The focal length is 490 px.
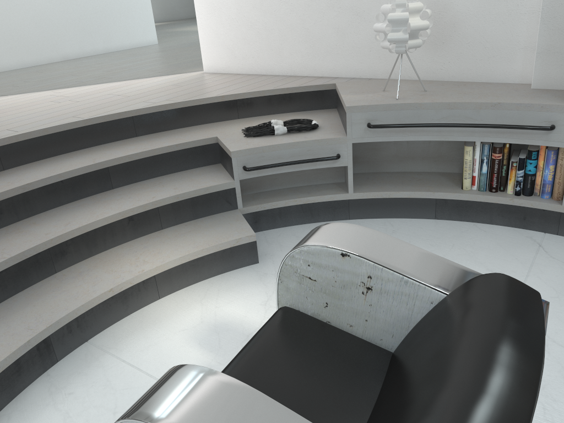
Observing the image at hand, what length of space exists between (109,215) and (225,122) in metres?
1.13

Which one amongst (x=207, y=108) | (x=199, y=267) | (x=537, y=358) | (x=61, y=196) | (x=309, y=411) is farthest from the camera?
(x=207, y=108)

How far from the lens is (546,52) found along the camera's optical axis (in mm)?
2605

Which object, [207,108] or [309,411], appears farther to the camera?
[207,108]

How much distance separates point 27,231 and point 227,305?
1.03 meters

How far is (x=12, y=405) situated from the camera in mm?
1785

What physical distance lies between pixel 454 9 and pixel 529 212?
4.16 feet

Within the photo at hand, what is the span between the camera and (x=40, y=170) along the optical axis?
263cm

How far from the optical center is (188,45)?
6.57 m

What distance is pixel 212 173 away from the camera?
9.43 feet

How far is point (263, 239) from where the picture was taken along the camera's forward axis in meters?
2.80

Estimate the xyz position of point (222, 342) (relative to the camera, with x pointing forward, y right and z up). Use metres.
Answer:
(2.01, -0.25, -0.60)

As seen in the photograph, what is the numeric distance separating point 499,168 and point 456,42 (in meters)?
0.85

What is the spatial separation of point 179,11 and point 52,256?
43.1ft

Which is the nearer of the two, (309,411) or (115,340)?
(309,411)

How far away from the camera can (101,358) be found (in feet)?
6.50

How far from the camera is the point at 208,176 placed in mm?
2837

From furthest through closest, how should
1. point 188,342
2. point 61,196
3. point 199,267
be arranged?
point 61,196, point 199,267, point 188,342

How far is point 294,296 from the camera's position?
148cm

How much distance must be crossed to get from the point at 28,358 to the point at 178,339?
56cm

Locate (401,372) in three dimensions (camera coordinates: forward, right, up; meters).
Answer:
(1.09, 0.27, -0.39)

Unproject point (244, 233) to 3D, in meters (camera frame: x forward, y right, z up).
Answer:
(2.51, -0.19, -0.19)

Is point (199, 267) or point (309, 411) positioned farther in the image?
point (199, 267)
